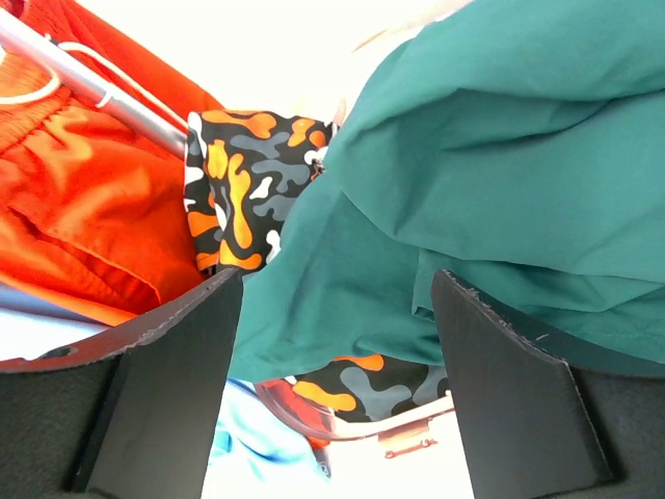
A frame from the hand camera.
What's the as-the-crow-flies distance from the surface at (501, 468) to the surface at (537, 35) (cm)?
16.5 cm
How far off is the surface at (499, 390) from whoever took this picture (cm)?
9.5 cm
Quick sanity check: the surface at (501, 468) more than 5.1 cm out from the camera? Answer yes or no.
yes
